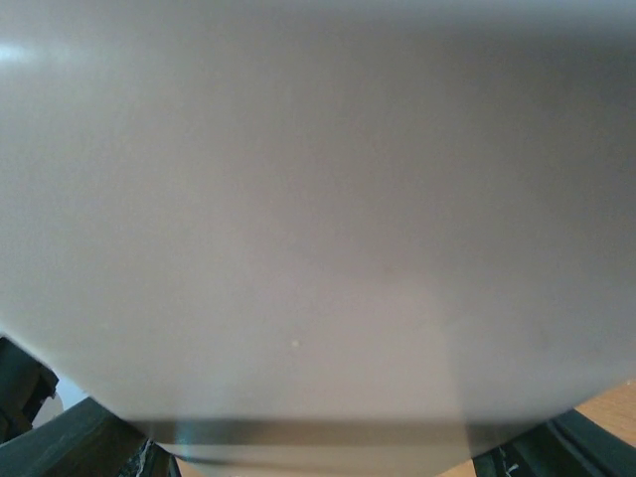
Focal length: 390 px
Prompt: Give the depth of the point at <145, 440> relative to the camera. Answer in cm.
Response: I'd say 6.8 cm.

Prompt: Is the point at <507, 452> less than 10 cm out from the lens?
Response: yes

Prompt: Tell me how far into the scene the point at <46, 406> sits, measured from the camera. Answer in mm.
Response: Depth: 362 mm.

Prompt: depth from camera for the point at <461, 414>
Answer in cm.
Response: Close to 5.9 cm.

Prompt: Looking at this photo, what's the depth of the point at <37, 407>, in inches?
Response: That's 13.8 in.

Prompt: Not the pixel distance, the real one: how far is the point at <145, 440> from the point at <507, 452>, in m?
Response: About 0.063 m, straight-line.

